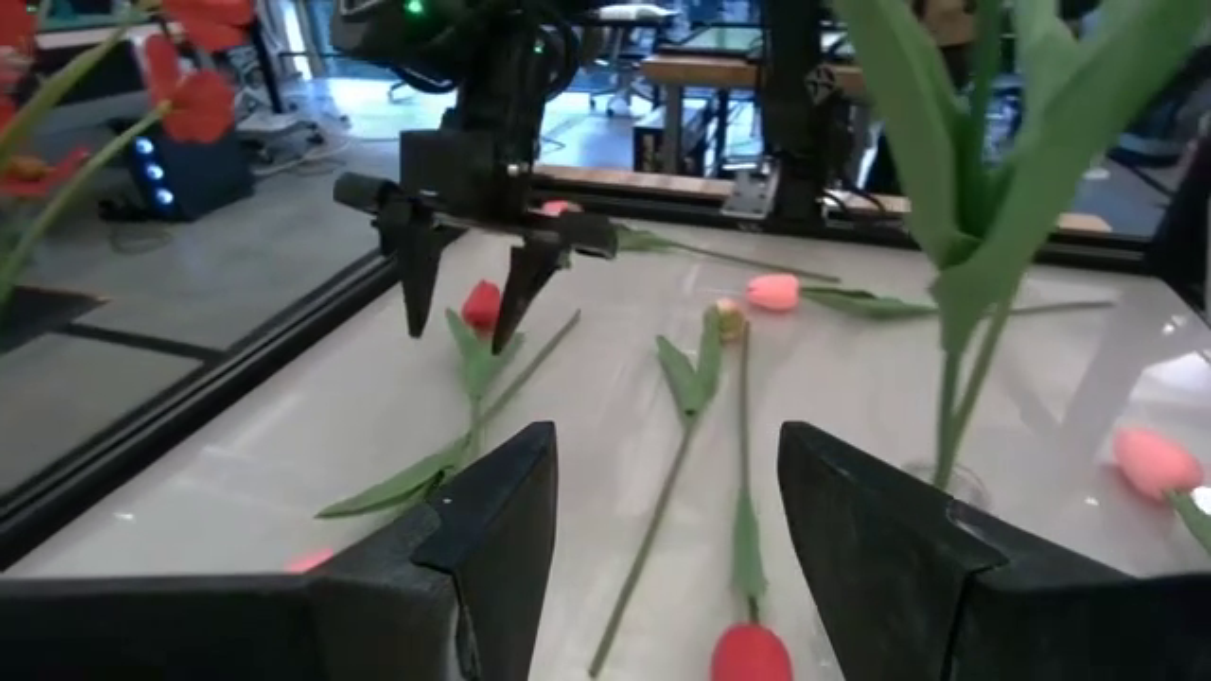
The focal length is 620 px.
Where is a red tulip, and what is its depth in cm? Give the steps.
Position in the image: (481, 301)
Opposite edges: (473, 326), (497, 285)
Apparent size = sqrt((497 - 473)^2 + (326 - 285)^2) = 48 px
Actual size ≈ 4.1 cm
Depth = focal length * actual size / apparent size = 620 * 4.1 / 48 = 53.0 cm
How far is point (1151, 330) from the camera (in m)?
0.51
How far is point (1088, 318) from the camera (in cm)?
52.8
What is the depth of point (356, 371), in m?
0.46
